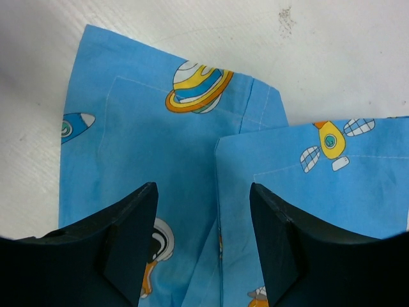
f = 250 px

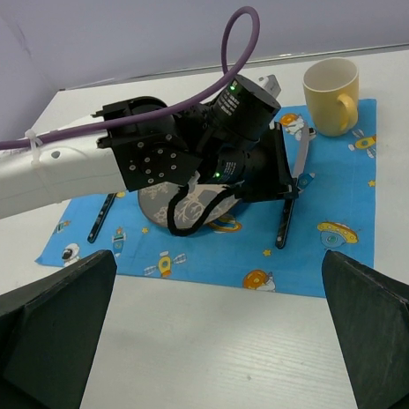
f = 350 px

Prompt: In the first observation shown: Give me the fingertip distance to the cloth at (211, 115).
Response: Approximately 53 mm.

